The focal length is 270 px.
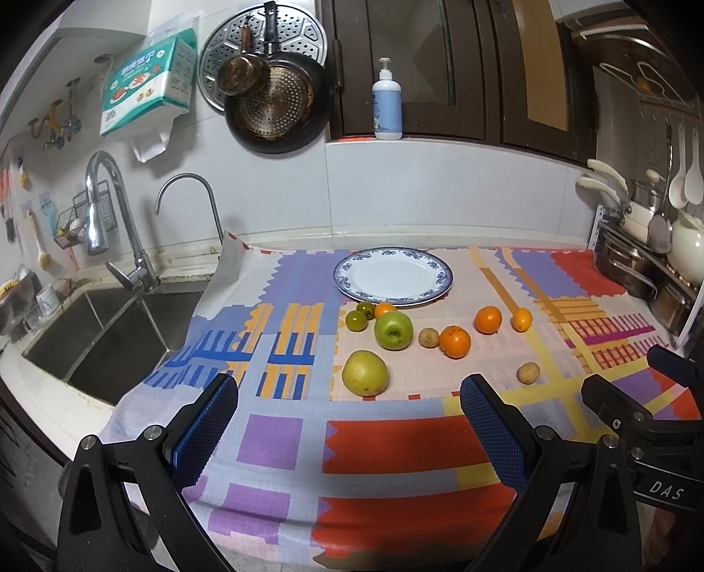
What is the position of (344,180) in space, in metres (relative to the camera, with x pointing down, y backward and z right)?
(-0.246, -0.525, -0.009)

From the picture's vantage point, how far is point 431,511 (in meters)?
0.169

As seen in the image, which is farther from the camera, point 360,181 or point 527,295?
point 360,181

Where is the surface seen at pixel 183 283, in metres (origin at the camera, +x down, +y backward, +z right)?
(-0.040, -0.585, -0.412)

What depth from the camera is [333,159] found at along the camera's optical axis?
50.0cm

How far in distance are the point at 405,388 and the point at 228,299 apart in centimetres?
36.1

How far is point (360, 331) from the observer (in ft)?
1.245

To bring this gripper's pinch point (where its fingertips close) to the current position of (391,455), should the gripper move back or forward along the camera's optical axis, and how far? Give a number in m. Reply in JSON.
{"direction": "forward", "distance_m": 0.092}

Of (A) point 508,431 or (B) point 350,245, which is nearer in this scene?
(A) point 508,431

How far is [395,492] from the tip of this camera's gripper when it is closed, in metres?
0.152

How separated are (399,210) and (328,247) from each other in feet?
0.582

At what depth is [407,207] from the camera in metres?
0.550

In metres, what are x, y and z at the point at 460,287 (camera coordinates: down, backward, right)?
(-0.020, -0.458, 0.201)

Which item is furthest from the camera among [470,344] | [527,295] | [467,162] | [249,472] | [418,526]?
[467,162]

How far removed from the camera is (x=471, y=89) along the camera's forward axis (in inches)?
17.07

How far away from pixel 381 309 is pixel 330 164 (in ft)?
1.081

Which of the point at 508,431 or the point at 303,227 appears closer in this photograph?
the point at 508,431

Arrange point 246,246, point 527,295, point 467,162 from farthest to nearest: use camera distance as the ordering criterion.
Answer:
point 246,246, point 467,162, point 527,295

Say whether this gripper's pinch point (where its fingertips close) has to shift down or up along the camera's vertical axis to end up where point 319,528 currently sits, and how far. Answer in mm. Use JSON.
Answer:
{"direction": "down", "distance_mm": 152}

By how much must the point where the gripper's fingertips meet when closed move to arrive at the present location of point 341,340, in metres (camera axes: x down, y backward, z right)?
(0.021, -0.236, -0.009)

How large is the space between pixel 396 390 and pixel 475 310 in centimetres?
20.5

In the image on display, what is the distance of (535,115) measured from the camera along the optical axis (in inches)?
17.22

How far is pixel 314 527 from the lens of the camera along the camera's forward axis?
6.33 inches

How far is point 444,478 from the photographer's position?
0.194 meters

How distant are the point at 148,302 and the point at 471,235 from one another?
2.601 feet

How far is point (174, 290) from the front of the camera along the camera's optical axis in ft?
1.864

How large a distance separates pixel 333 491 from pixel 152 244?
2.524 ft
